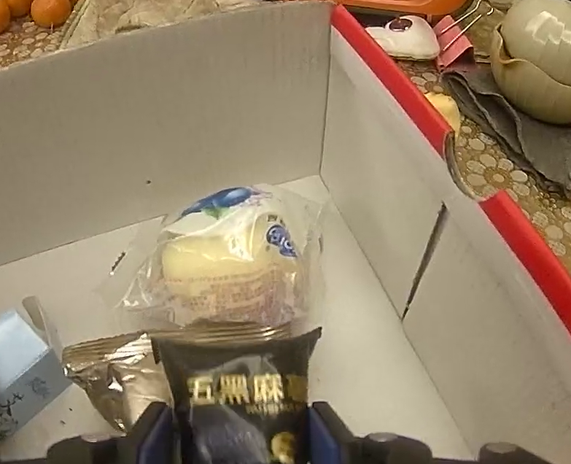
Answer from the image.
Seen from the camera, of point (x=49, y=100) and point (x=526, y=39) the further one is point (x=526, y=39).
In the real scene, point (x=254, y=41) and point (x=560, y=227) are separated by 205 mm, point to point.
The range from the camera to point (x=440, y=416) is 220 mm.
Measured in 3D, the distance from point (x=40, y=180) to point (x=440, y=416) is 210 mm.
